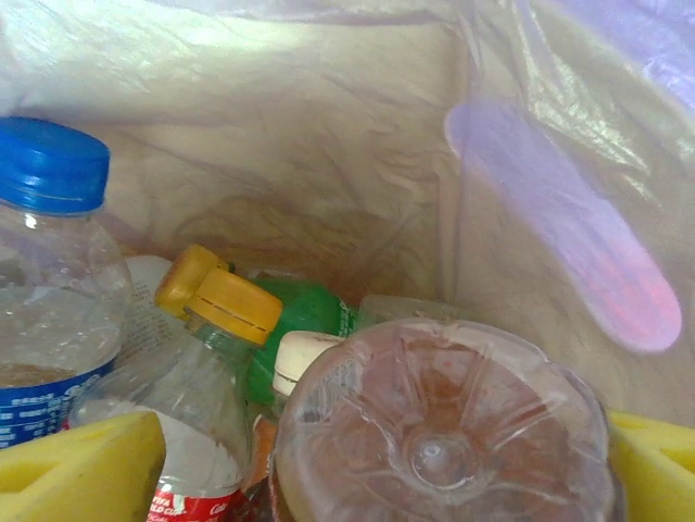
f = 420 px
If this photo were rotated 90 degrees clockwise, would the bottle at (66,287) end up nearer the bottom or top? top
Suppose you tipped the photo onto its side so its top edge faced right. Which of the blue cap at (54,168) or the bottle at (66,287) would sit nearer the right edge? the blue cap
Relative to the gripper in the camera image, which side does the blue cap at (54,168) leave unoccupied, left or right? right
